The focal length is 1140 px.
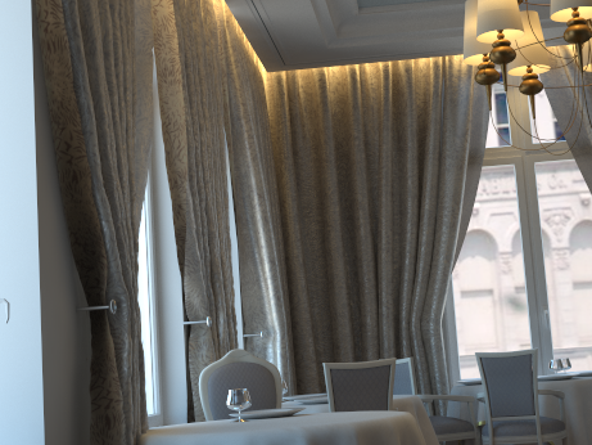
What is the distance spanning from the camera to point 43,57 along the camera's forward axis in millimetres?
5218

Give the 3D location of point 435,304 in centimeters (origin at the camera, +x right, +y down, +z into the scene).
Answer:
(134, 78, 1091)

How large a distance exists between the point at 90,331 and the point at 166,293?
215 cm

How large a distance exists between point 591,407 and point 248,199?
3361mm

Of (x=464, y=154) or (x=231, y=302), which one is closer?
(x=231, y=302)

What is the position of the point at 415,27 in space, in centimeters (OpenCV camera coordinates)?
(112, -183, 1061)

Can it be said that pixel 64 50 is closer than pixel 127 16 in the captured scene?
Yes

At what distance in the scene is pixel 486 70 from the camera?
6.46m

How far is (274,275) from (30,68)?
16.5ft

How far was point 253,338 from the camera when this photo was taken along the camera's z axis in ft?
33.5

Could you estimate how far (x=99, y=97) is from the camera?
541cm

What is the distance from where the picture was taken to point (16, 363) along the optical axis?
4.95 meters

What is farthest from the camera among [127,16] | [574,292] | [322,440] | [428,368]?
[574,292]

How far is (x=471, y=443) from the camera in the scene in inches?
378

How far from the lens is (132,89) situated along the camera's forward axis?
20.6ft

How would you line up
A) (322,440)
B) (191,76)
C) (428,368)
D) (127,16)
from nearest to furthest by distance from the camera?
1. (322,440)
2. (127,16)
3. (191,76)
4. (428,368)

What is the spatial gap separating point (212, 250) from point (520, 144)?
480 centimetres

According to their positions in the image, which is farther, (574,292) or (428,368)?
(574,292)

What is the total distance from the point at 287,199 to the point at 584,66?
4891 mm

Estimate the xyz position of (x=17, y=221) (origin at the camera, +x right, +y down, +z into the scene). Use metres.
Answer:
(-1.22, 0.00, 5.02)

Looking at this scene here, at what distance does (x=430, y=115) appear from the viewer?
11284mm

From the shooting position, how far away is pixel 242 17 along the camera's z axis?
968 cm

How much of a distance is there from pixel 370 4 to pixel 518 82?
2.14m
